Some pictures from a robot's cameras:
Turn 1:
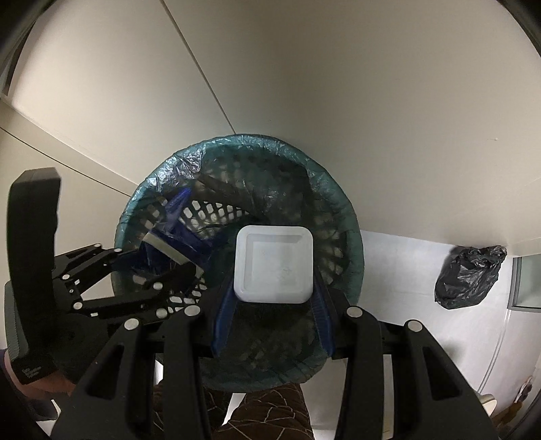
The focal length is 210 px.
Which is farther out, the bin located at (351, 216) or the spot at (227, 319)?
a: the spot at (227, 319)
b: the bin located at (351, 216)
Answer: b
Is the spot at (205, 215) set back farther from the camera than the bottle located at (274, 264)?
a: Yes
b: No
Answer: a
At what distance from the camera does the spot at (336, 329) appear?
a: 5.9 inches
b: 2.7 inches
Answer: b
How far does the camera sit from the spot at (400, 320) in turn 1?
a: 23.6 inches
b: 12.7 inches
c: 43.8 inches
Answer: a
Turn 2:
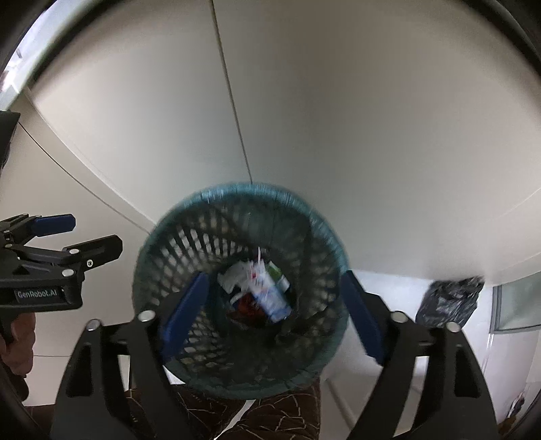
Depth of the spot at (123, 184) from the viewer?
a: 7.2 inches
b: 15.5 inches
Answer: b
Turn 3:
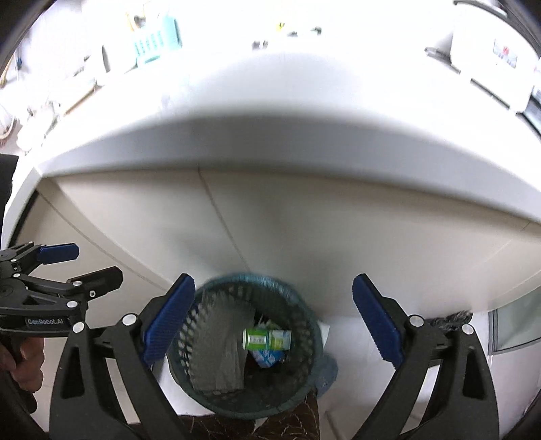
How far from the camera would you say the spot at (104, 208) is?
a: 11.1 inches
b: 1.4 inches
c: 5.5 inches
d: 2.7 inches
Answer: a
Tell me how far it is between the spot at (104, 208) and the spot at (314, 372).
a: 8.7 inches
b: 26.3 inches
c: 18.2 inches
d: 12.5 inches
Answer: c
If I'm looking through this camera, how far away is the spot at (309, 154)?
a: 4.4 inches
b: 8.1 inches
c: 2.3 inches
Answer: a
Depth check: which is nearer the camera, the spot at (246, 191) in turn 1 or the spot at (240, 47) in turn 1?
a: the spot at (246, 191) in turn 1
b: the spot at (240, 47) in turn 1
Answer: b
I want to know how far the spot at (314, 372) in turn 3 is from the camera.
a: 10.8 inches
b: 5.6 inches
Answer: a
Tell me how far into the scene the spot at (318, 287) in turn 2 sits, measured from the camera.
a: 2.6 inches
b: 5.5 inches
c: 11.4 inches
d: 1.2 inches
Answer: c
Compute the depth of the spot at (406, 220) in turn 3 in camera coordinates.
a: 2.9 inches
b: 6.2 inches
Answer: b
